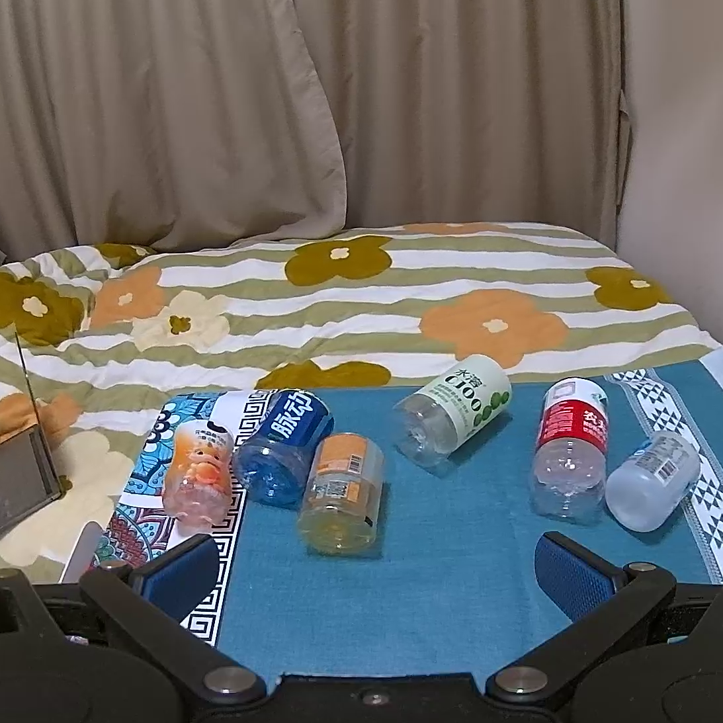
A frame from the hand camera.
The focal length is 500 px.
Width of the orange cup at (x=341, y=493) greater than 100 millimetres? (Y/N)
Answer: N
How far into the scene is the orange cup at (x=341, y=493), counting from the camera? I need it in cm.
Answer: 34.5 centimetres
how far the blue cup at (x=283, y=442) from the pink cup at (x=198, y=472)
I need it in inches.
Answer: 2.9 inches
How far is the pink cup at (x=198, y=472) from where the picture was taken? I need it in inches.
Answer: 14.6 inches
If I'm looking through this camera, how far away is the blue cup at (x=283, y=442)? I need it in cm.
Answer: 38.6 centimetres
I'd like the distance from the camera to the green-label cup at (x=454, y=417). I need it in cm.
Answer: 40.4 centimetres
